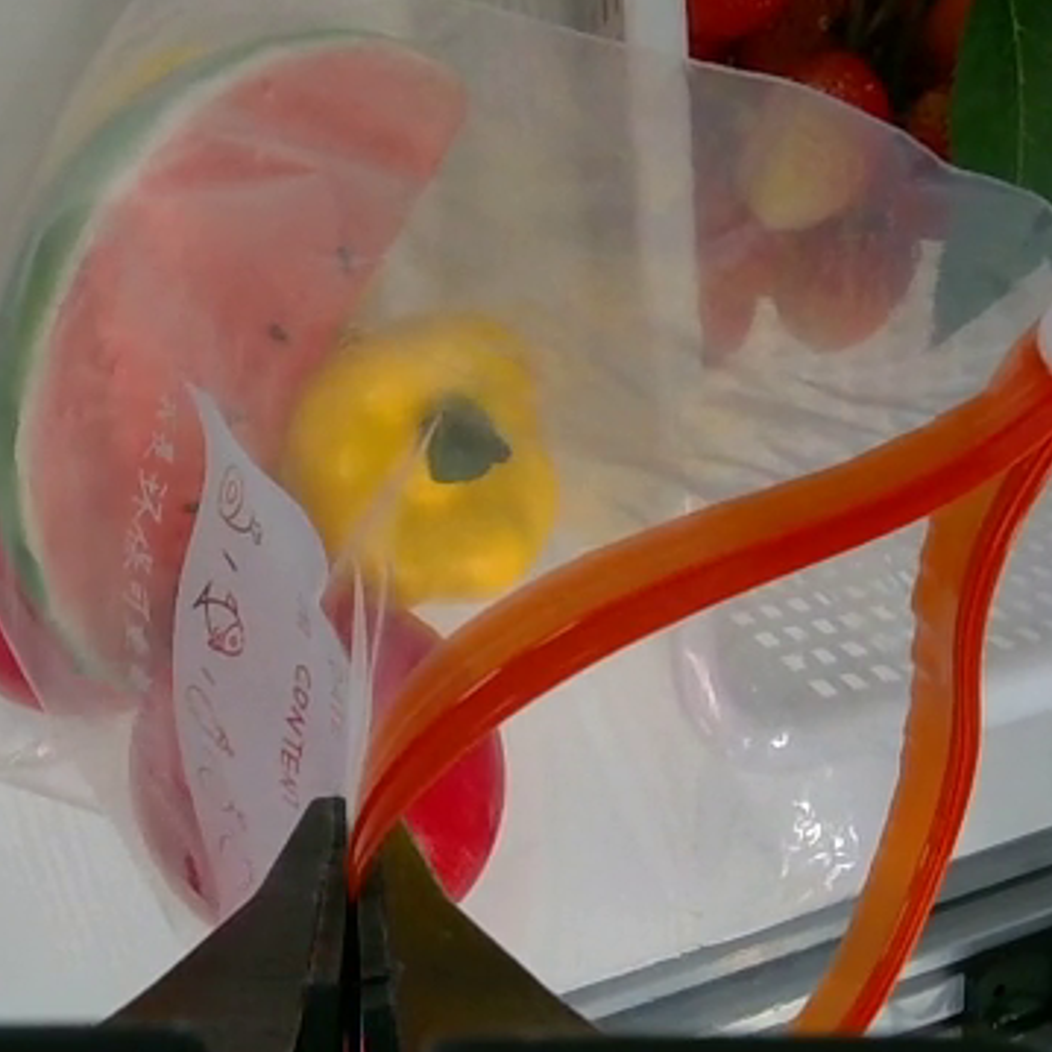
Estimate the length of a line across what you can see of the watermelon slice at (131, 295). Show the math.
Actual size ≈ 6.3 cm
Endpoints: (30, 240), (297, 387)
Apparent size = √((297 − 30)² + (387 − 240)²) = 305 px
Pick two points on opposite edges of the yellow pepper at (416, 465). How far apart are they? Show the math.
Actual size ≈ 6.4 cm
Endpoints: (388, 329), (445, 598)
Apparent size = √((445 − 388)² + (598 − 329)²) = 275 px
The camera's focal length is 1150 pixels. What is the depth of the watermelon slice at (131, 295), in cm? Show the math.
Distance from the camera = focal length × actual size / apparent size = 1150 × 6.3 / 305 = 23.8 cm
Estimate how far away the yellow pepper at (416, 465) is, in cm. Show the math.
Distance from the camera = focal length × actual size / apparent size = 1150 × 6.4 / 275 = 26.8 cm
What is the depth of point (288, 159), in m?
0.24
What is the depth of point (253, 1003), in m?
0.08
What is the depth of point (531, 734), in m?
0.41
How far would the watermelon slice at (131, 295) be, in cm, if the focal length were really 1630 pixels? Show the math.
Distance from the camera = focal length × actual size / apparent size = 1630 × 6.3 / 305 = 33.7 cm
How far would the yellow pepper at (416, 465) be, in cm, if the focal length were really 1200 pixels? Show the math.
Distance from the camera = focal length × actual size / apparent size = 1200 × 6.4 / 275 = 27.9 cm
